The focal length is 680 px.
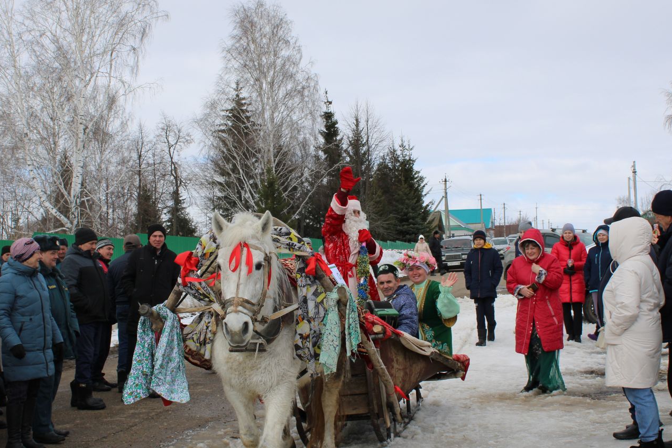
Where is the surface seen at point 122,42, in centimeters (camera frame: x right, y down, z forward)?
(-880, -747, 2745)

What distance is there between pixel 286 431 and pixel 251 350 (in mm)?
1645

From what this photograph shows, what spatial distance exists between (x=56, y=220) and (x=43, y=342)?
29.4 meters

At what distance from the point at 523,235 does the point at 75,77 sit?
22.8 metres

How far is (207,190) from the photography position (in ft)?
116

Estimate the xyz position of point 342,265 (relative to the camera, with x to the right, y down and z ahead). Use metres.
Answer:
(0.06, 0.40, 6.61)

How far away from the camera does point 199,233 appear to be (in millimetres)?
41571

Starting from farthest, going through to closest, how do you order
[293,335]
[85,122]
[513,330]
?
[85,122], [513,330], [293,335]

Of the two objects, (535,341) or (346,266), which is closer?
(346,266)

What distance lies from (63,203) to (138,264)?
21.3 m

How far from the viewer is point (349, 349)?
5.00 meters

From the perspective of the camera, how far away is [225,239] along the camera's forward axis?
4.49 metres

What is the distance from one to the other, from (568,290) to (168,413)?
7.05m

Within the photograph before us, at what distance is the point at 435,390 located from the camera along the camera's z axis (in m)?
8.69

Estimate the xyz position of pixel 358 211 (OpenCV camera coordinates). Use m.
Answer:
(0.21, -0.12, 6.51)

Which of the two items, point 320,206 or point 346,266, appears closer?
point 346,266

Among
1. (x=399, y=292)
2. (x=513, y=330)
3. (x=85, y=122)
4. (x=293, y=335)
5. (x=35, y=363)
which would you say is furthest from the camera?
(x=85, y=122)

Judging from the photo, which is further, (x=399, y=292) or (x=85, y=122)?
(x=85, y=122)

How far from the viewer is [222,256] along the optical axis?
435 centimetres

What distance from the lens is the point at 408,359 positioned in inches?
254

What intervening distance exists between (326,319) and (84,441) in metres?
3.24

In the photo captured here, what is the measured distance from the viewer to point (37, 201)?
3330 cm

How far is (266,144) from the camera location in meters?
32.1
